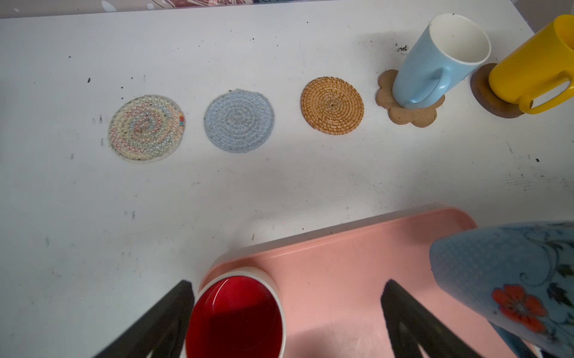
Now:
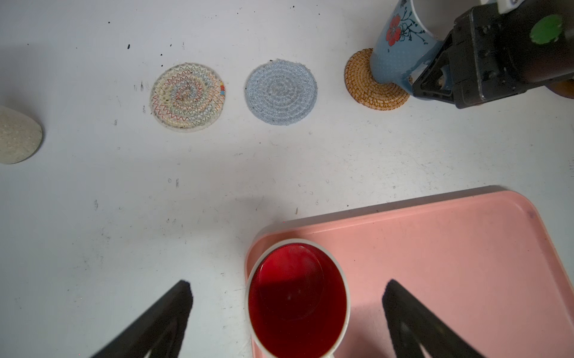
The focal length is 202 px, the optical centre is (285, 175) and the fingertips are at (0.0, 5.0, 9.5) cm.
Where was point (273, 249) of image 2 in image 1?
[216, 282]
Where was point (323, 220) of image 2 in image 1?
[279, 245]
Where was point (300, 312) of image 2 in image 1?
[251, 341]
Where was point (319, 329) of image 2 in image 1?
out of view
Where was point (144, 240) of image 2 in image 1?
[97, 276]
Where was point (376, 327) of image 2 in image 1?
[329, 349]
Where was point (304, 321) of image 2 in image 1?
[254, 350]
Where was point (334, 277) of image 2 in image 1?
[277, 305]
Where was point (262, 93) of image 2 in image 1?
[220, 122]
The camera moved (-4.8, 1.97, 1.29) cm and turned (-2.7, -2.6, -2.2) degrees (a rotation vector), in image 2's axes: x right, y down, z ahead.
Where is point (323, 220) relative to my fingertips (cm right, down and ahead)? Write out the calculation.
In image 1: (279, 245)
Lens distortion: small
With the camera's turn undone = (279, 245) rotated by (2.7, 2.6, 2.2) degrees = (286, 234)
Disparity in x = 286 - 323 = -37 px
Pixels from centre = 286 - 285 = 1 px
Depth = (focal length · move right - pixels from centre · move ahead) / disparity = (202 · (-4.8) - 1 · 1.29) / (-37) = (-969.6 - 1.29) / (-37) = -970.89 / (-37) = 26.2 cm
Right of the camera ≈ 5.0 cm
Down from the camera ≈ 5.6 cm
From the fingertips = (right, down, depth) - fingertips = (5.0, 5.6, 26.2) - (0.0, 5.0, 9.5) = (5.0, 0.6, 16.7) cm
Would closing now pinch that exact spot? no
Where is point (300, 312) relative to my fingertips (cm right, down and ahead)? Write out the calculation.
In image 1: (251, 341)
Lens distortion: small
With the camera's turn undone = (251, 341) rotated by (2.7, 2.6, 2.2) degrees = (256, 323)
Disparity in x = 256 - 300 = -44 px
Pixels from centre = 256 - 285 = -29 px
Depth = (focal length · move right - pixels from centre · move ahead) / disparity = (202 · (-4.8) - (-29) · 1.29) / (-44) = (-969.6 - (-37.41)) / (-44) = -932.19 / (-44) = 21.2 cm
Right of the camera ≈ 1.6 cm
Down from the camera ≈ 13.6 cm
From the fingertips = (right, down, depth) - fingertips = (1.6, 13.6, 21.2) - (0.0, 5.0, 9.5) = (1.6, 8.6, 11.7) cm
Would closing now pinch that exact spot? no
